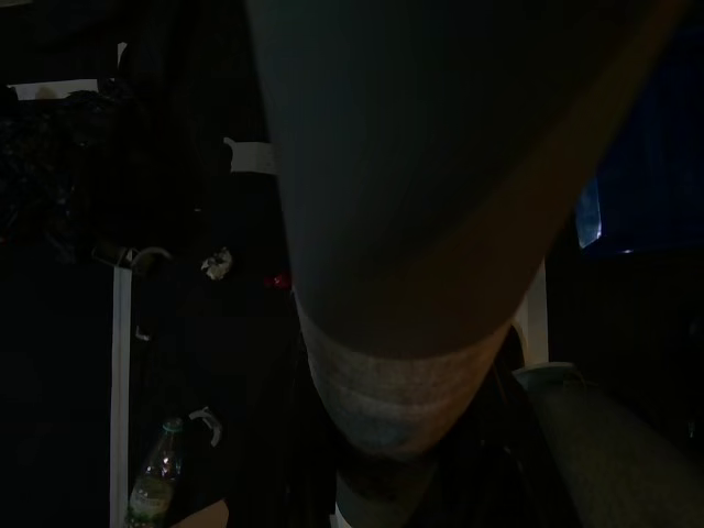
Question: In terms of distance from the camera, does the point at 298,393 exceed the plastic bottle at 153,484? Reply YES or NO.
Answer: NO

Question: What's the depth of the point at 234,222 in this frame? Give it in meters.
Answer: Close to 0.661 meters.

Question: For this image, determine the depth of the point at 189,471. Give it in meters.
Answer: 0.671 meters from the camera.

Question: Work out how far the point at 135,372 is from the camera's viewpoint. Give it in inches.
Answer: It's roughly 27.7 inches from the lens.

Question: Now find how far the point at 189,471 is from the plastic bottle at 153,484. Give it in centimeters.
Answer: Roughly 5.3 centimeters.

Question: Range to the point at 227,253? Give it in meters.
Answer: Looks like 0.653 meters.

